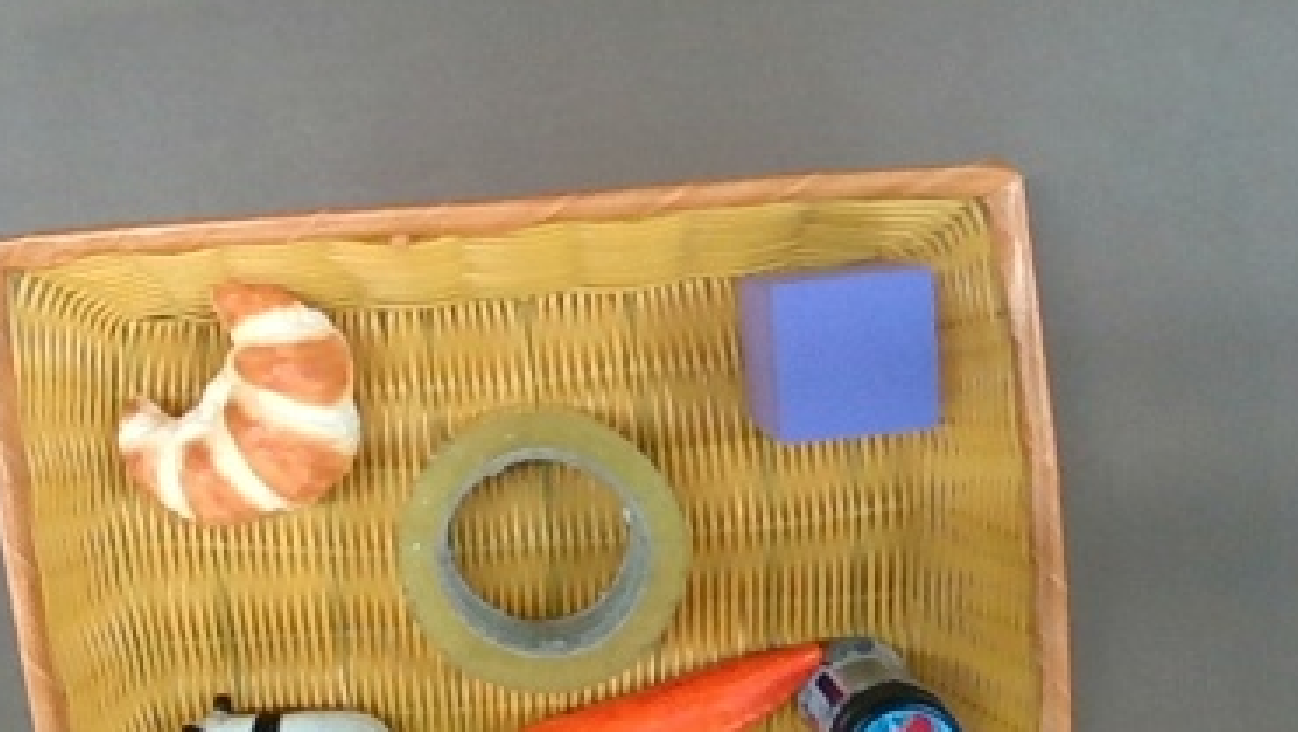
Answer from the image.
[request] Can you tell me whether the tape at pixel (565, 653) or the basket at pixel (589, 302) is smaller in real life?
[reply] tape
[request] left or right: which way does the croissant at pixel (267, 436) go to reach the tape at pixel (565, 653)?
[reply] right
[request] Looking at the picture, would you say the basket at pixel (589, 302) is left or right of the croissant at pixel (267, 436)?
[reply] right
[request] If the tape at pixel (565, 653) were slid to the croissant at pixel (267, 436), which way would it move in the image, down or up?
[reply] up
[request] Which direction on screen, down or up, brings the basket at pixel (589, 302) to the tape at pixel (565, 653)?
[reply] down
